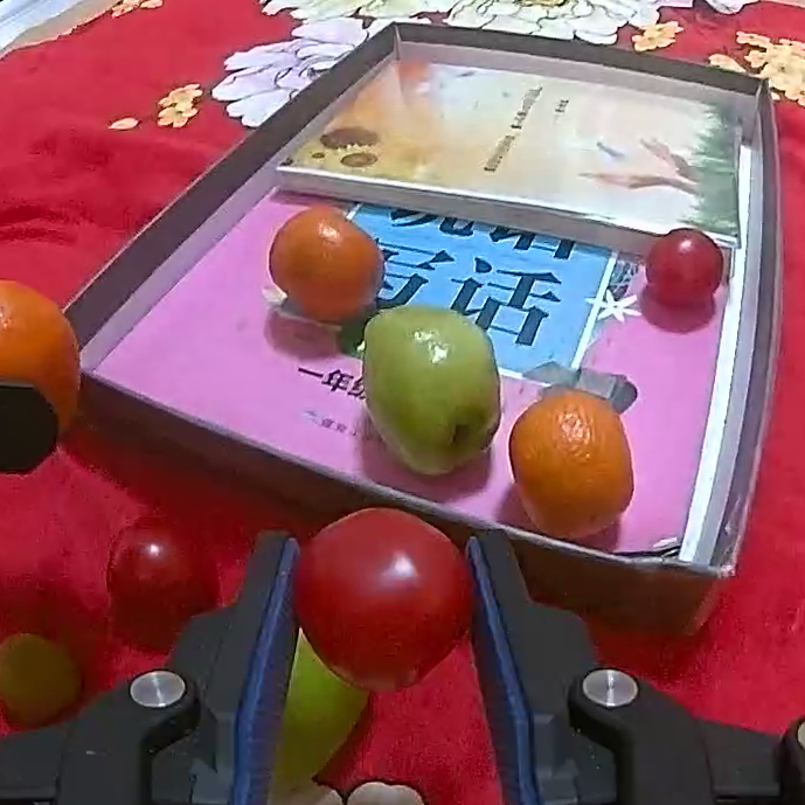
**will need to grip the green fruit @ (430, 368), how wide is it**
About 37 millimetres

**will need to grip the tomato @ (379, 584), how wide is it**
About 27 millimetres

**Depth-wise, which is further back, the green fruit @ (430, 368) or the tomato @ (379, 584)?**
The green fruit

